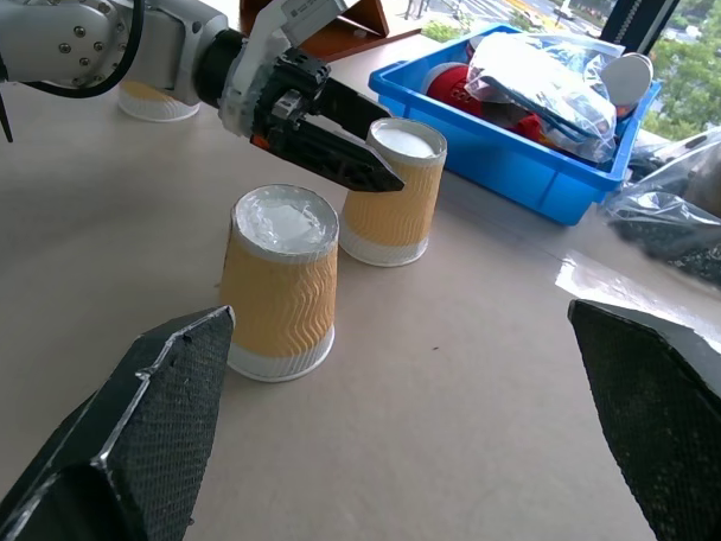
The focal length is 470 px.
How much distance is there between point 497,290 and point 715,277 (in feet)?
0.725

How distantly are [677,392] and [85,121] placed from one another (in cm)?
47.2

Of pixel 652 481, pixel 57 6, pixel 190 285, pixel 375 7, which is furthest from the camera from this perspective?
pixel 375 7

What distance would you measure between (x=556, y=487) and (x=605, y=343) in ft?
0.634

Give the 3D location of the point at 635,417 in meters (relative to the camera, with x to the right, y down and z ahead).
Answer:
(0.046, 0.025, 0.079)

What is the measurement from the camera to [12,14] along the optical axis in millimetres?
233

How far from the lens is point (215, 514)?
0.686 feet

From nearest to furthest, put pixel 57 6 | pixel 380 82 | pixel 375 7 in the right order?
pixel 57 6, pixel 380 82, pixel 375 7

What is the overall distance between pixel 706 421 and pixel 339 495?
19.1cm

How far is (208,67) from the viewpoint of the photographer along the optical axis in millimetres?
288

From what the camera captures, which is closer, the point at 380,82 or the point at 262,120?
the point at 262,120

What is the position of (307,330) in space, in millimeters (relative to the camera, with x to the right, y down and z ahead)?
(-28, 32, 250)

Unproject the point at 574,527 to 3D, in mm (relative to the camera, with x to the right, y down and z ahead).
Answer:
(106, 127, 231)

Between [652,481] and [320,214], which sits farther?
[320,214]

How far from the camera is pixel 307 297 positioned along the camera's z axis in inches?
9.30

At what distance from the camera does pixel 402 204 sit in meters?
0.325

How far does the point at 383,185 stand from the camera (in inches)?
11.85

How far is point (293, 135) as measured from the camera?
284 millimetres

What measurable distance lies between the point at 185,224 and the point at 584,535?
1.008ft

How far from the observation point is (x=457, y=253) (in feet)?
1.227

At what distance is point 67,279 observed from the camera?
0.286 m

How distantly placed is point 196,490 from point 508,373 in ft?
0.808

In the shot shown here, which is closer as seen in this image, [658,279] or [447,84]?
[658,279]
